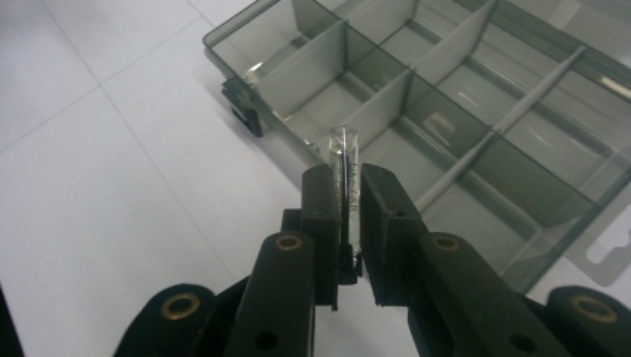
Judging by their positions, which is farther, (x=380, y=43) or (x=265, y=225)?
(x=380, y=43)

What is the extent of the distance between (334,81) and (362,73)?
0.020 m

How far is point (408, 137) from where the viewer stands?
186 mm

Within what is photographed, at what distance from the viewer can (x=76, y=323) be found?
0.172 meters

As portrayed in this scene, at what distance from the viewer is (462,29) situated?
162 mm

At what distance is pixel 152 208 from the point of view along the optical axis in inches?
7.53

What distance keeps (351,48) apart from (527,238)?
0.447 ft

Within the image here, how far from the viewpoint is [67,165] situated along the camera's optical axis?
0.210 metres

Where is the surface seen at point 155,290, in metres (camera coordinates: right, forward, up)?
(-0.086, 0.173, -0.061)

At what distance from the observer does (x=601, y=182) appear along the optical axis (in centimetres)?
15.7

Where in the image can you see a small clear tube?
(346,156)

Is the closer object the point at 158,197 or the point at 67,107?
the point at 158,197

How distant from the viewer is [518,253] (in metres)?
0.157

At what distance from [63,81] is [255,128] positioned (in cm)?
16.8

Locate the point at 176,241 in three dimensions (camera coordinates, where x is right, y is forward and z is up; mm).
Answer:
(-78, 182, -36)

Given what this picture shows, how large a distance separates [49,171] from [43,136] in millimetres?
31

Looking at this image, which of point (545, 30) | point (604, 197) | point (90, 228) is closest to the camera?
point (604, 197)

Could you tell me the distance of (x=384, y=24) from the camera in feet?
0.669
